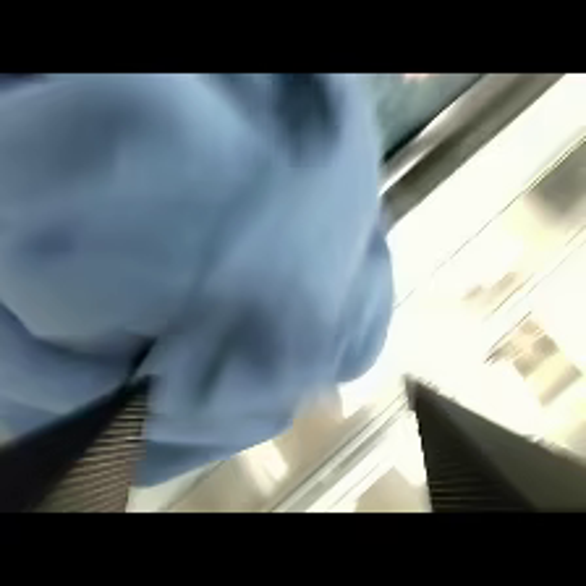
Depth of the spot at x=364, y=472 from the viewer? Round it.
37cm
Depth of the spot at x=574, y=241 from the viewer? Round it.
37cm
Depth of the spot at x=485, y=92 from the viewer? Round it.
32cm
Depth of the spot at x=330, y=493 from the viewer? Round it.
37cm
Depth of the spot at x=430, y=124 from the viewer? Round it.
32cm
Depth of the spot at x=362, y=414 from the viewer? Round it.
37cm
